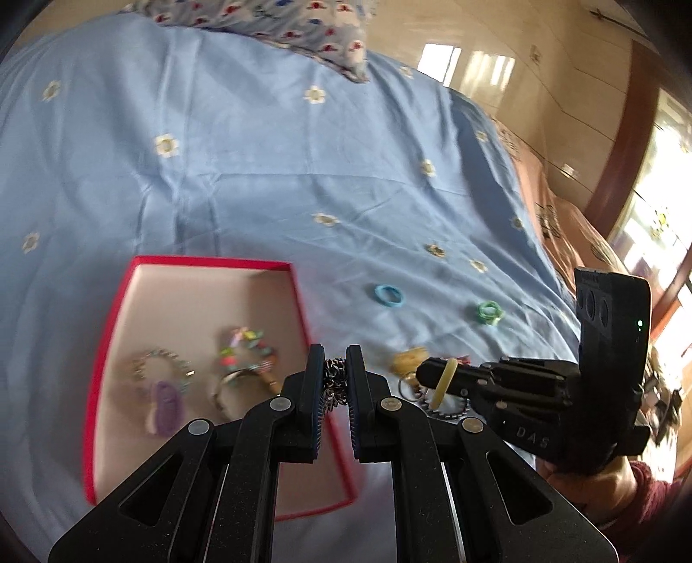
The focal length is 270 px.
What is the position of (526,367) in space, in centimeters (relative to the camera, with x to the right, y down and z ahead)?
(14.7, 6.3, 15.7)

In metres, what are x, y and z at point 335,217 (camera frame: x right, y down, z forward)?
(0.004, -0.124, 0.481)

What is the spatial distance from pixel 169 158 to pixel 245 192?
156mm

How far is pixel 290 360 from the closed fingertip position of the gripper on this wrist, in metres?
0.14

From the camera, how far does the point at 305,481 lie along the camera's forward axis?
0.17m

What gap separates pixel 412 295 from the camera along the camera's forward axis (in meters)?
0.37

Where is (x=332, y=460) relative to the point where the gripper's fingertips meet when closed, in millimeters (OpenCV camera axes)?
(-1, 111, 59)

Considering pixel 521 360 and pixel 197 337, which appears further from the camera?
pixel 197 337

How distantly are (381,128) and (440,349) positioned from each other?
0.50 meters

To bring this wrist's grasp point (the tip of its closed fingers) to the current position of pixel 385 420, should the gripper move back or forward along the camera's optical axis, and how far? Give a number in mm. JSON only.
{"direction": "back", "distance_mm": 57}

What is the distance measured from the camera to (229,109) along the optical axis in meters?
0.39

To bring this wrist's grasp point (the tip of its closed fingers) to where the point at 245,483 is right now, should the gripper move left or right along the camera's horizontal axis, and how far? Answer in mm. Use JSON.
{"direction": "left", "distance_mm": 20}

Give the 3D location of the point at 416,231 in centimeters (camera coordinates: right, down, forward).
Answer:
(17.2, -11.3, 53.0)

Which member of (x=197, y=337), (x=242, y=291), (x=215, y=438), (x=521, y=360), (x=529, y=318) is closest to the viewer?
(x=215, y=438)

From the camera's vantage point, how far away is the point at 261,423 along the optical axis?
68 millimetres

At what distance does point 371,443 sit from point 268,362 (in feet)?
0.65

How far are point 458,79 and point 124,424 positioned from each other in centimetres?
277.1

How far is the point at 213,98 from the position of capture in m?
0.37

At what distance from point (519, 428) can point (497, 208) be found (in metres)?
0.71

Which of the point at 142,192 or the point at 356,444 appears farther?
the point at 142,192

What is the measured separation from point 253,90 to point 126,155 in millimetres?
266

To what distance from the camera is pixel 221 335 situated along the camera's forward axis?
0.850 feet

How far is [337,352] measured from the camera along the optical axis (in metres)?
0.28

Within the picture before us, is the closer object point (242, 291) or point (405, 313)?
point (242, 291)

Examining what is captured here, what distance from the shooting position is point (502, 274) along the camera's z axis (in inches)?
20.07

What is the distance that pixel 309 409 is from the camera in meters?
0.08

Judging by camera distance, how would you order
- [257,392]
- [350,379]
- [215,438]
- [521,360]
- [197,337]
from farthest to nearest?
[197,337]
[257,392]
[521,360]
[350,379]
[215,438]
